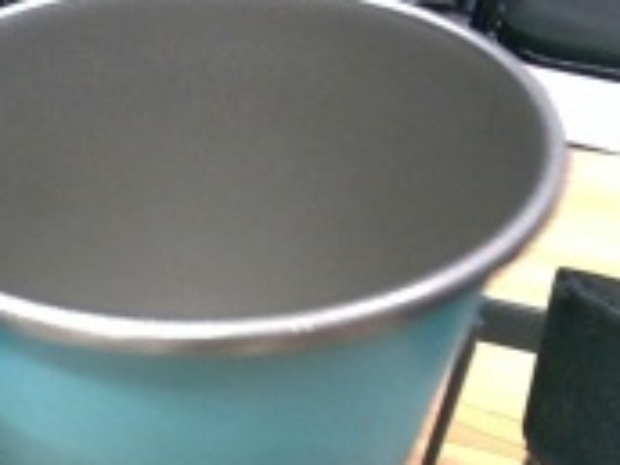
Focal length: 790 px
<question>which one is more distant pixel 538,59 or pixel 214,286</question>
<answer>Pixel 538,59.</answer>
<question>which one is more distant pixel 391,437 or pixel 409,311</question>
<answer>Pixel 391,437.</answer>
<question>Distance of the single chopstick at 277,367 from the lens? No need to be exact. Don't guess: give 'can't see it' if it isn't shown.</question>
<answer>can't see it</answer>
